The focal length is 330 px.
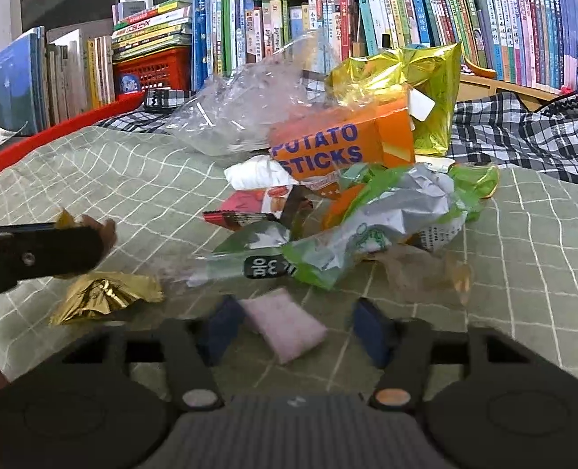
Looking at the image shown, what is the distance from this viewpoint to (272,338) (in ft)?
0.490

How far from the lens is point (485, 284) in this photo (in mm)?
176

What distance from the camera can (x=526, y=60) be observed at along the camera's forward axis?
1.330 ft

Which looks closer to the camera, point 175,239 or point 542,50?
point 175,239

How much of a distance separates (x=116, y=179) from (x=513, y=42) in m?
0.637

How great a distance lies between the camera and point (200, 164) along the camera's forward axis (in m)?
0.320

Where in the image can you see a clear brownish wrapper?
(422, 269)

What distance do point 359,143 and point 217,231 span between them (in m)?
0.122

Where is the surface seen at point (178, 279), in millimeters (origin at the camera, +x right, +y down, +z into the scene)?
(-69, 28, 199)

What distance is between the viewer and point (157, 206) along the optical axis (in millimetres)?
274

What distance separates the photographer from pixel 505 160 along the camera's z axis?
0.304m

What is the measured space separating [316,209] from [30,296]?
0.216 metres

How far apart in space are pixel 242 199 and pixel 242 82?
0.084m

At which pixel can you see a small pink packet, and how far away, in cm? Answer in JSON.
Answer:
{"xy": [286, 329], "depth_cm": 15.2}

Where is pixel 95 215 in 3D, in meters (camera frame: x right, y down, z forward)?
(-0.180, -0.016, 0.271)

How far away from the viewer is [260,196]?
21.3 centimetres

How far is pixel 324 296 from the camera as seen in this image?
0.591 feet

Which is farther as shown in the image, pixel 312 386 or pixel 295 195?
pixel 295 195

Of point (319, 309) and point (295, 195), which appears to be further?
point (295, 195)
